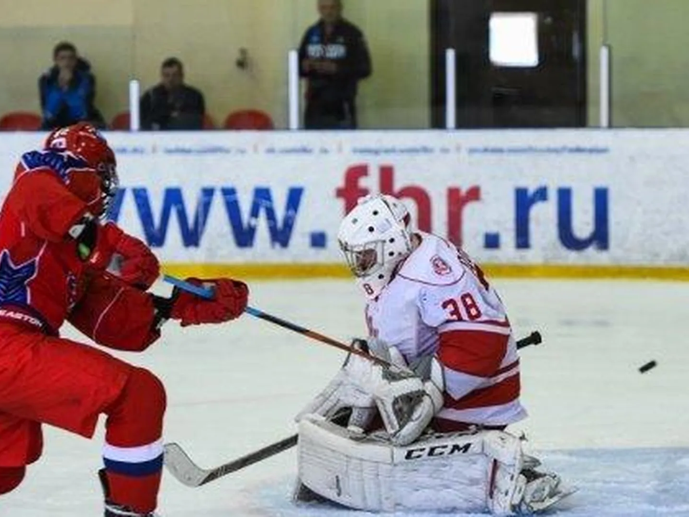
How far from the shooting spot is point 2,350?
22.5ft

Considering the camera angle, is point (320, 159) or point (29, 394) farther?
point (320, 159)

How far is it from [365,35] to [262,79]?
525mm

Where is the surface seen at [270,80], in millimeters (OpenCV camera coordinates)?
(-349, -835, 19799)

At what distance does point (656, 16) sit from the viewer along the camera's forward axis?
1924 cm

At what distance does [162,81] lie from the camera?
64.8 ft

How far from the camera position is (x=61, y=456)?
377 inches

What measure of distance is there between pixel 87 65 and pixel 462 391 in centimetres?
1199

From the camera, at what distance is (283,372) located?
40.8 feet

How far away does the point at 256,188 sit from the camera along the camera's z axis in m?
18.5

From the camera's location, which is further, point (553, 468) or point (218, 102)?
point (218, 102)

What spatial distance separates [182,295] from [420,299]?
2.06ft

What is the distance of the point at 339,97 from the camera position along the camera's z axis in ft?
63.6

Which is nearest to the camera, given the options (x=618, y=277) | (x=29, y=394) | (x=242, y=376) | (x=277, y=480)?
(x=29, y=394)

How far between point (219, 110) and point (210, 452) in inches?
395

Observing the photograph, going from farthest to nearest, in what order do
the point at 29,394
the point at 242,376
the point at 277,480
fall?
the point at 242,376 → the point at 277,480 → the point at 29,394

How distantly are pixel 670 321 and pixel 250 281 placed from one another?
11.5ft

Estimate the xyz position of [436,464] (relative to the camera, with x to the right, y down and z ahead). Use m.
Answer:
(0.18, 0.39, 8.09)

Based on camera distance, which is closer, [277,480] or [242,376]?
[277,480]

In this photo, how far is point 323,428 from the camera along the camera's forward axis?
8297 mm

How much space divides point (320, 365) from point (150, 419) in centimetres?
584

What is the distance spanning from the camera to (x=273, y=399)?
11.3 metres

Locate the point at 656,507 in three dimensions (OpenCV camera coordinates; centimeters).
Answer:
(62, 50, 840)
